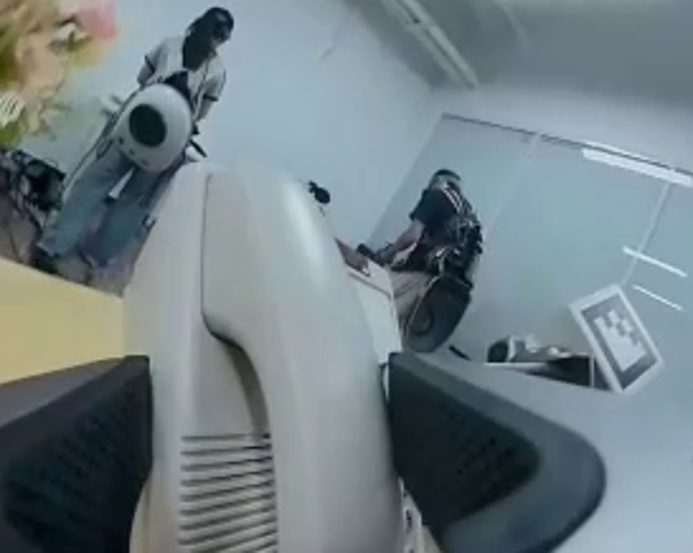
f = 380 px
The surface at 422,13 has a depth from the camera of 283 centimetres.
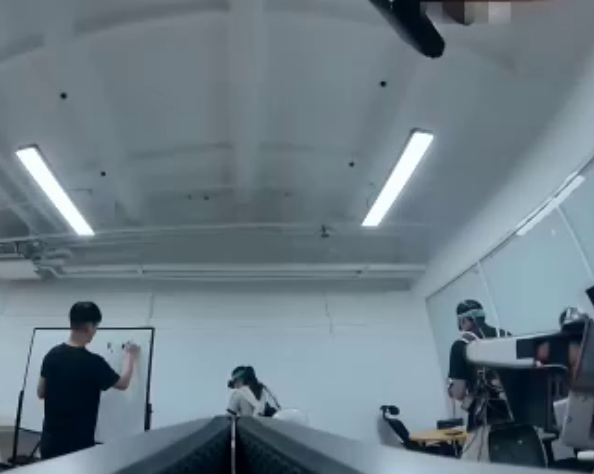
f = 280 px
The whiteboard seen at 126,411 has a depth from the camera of 148 centimetres.
